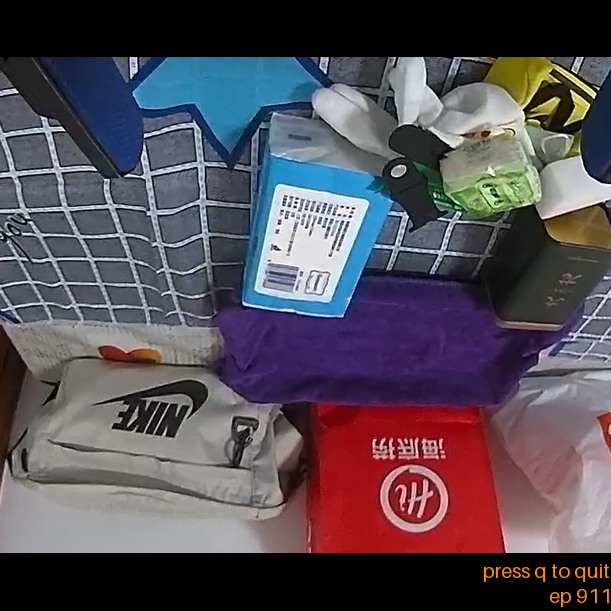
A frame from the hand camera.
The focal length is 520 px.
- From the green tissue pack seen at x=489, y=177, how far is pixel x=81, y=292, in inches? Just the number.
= 16.6
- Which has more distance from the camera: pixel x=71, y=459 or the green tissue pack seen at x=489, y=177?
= pixel x=71, y=459
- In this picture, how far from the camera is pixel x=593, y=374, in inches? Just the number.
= 24.4
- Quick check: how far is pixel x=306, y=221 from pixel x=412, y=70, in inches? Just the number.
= 5.0
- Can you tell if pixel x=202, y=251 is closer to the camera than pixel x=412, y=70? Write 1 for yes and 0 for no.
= 0
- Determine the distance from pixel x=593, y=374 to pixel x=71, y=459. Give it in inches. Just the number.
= 27.2
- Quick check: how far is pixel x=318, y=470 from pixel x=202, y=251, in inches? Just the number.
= 12.1
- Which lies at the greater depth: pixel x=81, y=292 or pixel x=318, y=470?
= pixel x=318, y=470
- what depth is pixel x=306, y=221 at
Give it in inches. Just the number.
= 14.1
